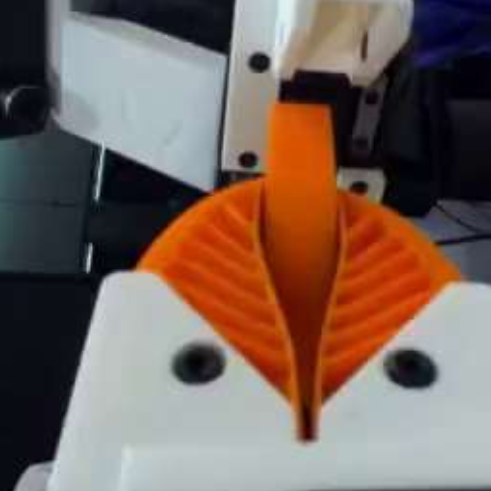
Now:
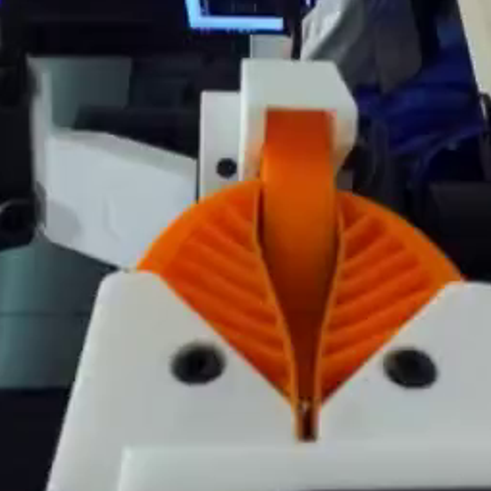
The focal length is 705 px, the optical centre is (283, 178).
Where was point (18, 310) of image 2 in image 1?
out of view
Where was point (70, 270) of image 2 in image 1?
[50, 162]
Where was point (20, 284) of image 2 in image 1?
out of view
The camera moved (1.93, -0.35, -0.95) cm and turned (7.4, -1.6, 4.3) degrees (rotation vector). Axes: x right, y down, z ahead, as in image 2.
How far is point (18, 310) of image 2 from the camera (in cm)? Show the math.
Same point in image 1: out of view, so can't triangulate
Depth by eye ≈ 338.5 cm
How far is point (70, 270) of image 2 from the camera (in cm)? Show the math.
Same point in image 1: (50, 162)
Lens distortion: small
With the camera's turn undone = (50, 162) rotated by (-7.4, 1.6, -4.3) degrees = (73, 270)
Parallax in x = 73 - 70 = 3 px, too small to triangulate
Depth by eye ≈ 352.0 cm
